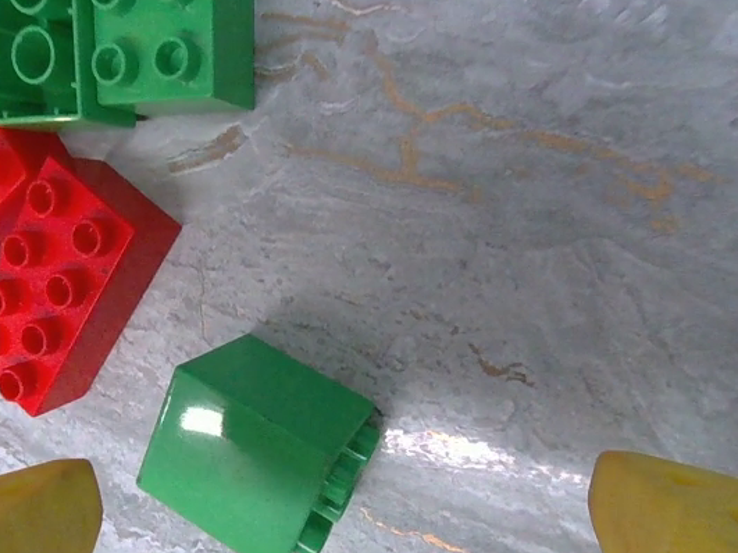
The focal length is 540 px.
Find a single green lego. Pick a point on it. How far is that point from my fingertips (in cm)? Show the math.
Where the fingertips would meet: at (345, 482), depth ≈ 9.3 cm
Single green lego: at (257, 450), depth ≈ 10.9 cm
Ahead = object depth - fingertip depth = 10.9 - 9.3 = 1.6 cm
Right of the fingertips ≈ -1.7 cm
Down from the fingertips ≈ 0.0 cm
Total distance = √(ahead² + right² + down²) = √(1.6² + (-1.7)² + 0.0²) = 2.3 cm
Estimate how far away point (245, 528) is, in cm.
11.2
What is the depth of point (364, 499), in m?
0.14
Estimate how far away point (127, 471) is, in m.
0.16
